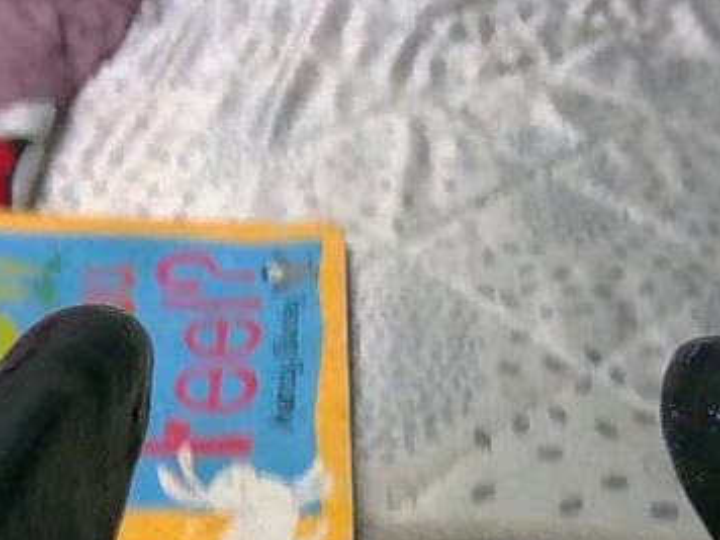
Report the point-to-point distance between the point at (245, 39) and the point at (59, 300). Measure in cm. Answer: Around 27.5 centimetres.
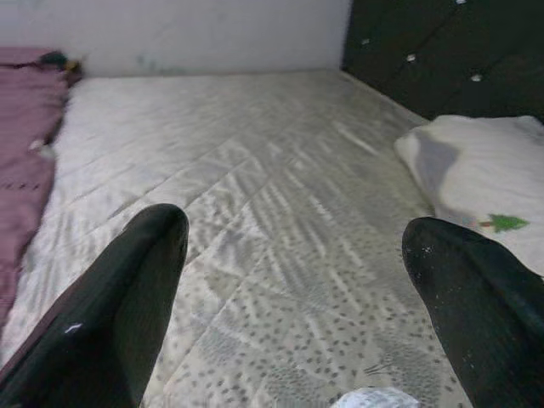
Report the point-to-point distance between the point at (528, 248) and the point at (445, 292). Measure in cm. Answer: Around 50.2 centimetres.
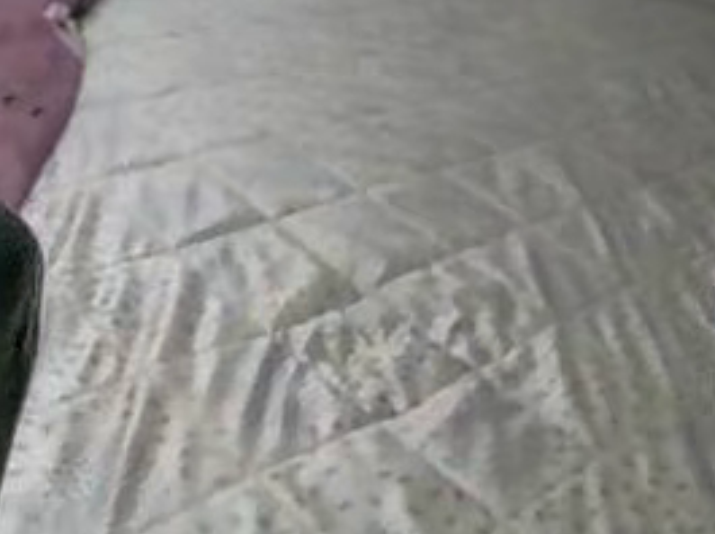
Report the point-to-point distance between the point at (454, 492) and the point at (543, 360). Measure in cm. Answer: Around 15.5 centimetres.
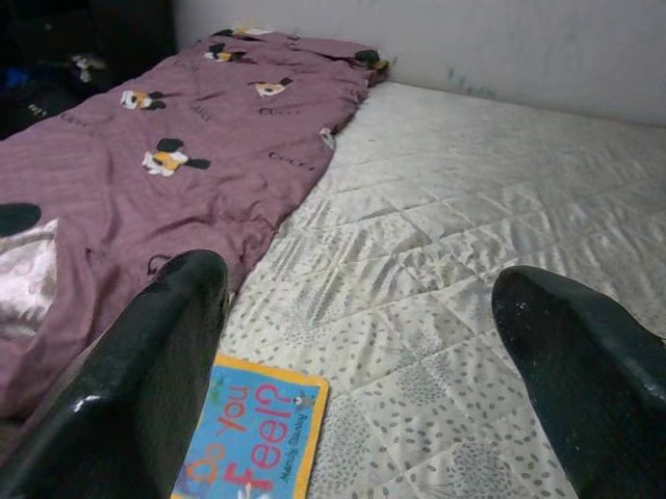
Report the point-to-point distance between the point at (393, 351) and the point at (637, 297). Measure in cm. Answer: Around 40.9 centimetres.
